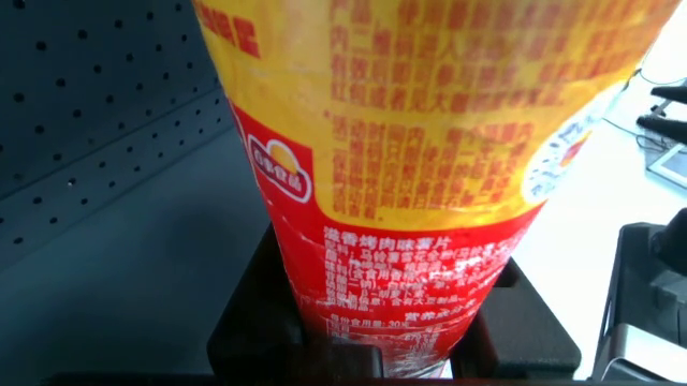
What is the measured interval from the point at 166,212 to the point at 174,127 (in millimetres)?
80

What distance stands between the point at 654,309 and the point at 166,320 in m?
0.504

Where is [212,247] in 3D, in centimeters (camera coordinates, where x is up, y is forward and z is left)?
(-4.2, 29.8, 11.2)

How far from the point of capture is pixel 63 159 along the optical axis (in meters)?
0.251

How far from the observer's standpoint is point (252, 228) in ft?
1.041

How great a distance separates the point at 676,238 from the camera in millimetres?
398

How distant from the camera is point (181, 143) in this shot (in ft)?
1.122

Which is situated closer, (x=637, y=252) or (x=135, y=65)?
(x=135, y=65)

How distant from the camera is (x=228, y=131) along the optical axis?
1.278 ft

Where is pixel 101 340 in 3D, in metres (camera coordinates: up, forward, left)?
(-0.099, 0.238, 0.166)

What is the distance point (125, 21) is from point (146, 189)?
0.474ft

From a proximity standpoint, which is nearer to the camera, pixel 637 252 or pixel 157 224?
pixel 157 224

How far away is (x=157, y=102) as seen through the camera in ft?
0.960

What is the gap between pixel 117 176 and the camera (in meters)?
0.297

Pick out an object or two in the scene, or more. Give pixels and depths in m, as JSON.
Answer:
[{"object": "grey shelf", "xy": [118, 290], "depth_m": 0.261}]

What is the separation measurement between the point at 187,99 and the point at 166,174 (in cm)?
7.5

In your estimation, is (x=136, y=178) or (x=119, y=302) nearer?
(x=119, y=302)

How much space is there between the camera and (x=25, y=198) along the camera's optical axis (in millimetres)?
243
